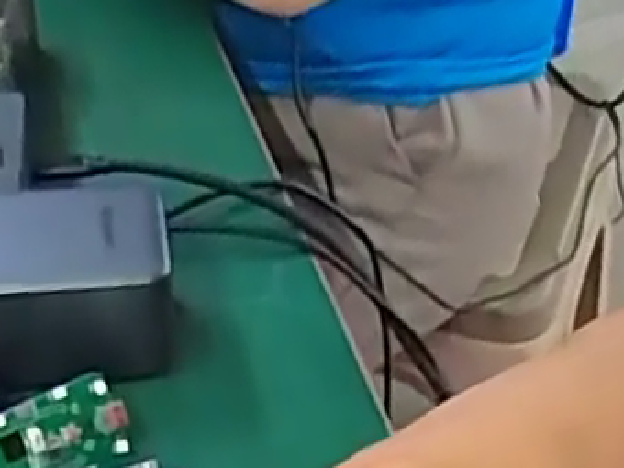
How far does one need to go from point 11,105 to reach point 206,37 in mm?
190

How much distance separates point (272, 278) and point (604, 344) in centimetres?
24.7

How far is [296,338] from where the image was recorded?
459 mm

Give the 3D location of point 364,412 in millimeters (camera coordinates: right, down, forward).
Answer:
(19, 63, 427)

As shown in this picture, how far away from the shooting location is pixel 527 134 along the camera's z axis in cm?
76.2

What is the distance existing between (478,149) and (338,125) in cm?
8.8

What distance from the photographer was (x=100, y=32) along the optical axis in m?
0.634

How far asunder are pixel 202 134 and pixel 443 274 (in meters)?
0.219

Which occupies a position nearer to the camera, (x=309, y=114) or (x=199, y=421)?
(x=199, y=421)

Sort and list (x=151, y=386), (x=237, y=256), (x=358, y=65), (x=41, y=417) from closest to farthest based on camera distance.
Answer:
(x=41, y=417), (x=151, y=386), (x=237, y=256), (x=358, y=65)

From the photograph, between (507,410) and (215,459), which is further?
(215,459)

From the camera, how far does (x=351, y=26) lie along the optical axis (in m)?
0.698

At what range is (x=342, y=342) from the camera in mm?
455

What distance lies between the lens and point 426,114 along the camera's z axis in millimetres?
725

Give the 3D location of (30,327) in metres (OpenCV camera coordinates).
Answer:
(-0.097, 0.032, 0.418)

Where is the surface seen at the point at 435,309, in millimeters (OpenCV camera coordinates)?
(82, 50, 790)

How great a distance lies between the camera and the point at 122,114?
61.5 cm

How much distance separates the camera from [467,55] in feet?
2.372

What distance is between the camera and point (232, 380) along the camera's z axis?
44.1 cm

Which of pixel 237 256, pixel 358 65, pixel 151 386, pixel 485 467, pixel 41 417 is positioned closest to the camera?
pixel 485 467

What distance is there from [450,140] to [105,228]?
33.3cm

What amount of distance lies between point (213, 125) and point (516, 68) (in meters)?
0.226
